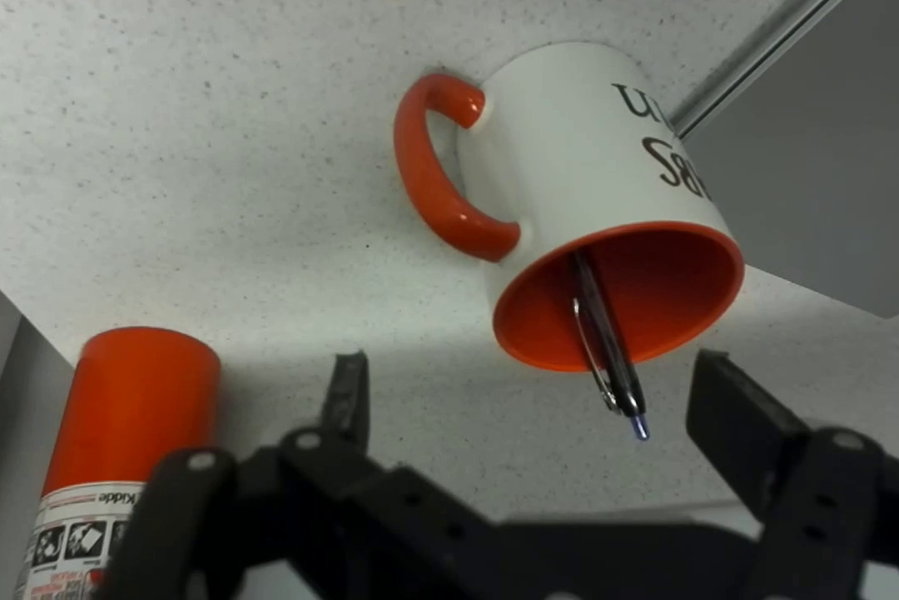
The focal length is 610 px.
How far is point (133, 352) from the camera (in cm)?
34.9
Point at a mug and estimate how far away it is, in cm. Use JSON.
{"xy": [581, 142], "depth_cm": 19.6}
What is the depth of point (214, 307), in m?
0.35
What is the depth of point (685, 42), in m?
0.24
